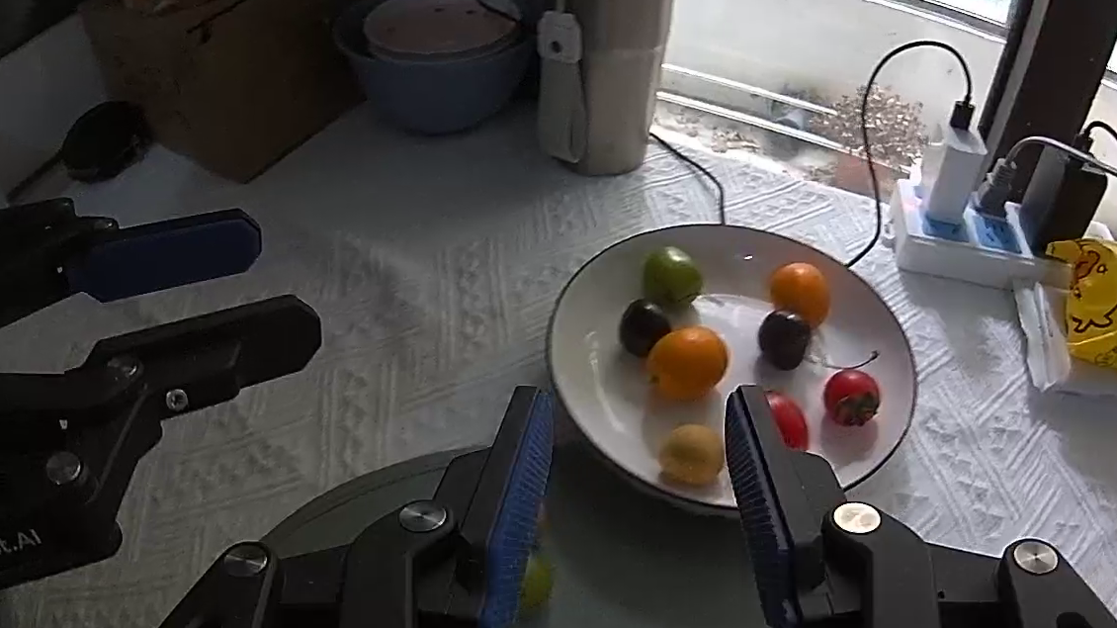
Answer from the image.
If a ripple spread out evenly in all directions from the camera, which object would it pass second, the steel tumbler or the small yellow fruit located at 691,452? The steel tumbler.
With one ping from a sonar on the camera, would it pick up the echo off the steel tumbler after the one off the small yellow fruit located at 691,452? Yes.
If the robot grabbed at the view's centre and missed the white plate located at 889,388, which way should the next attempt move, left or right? Right.
